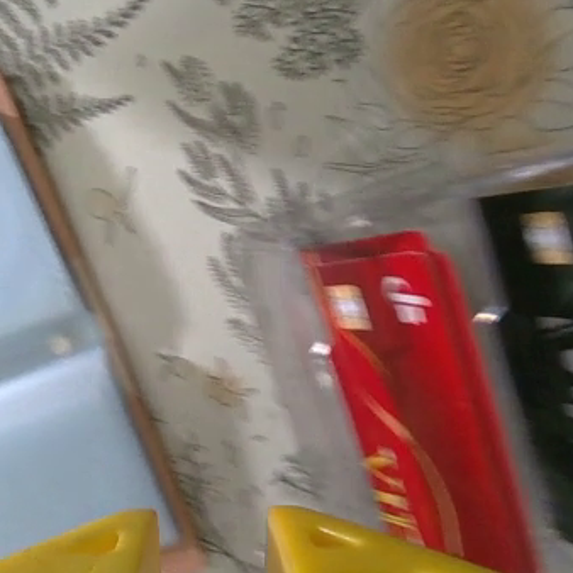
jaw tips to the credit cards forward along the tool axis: 6 cm
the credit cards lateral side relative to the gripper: right
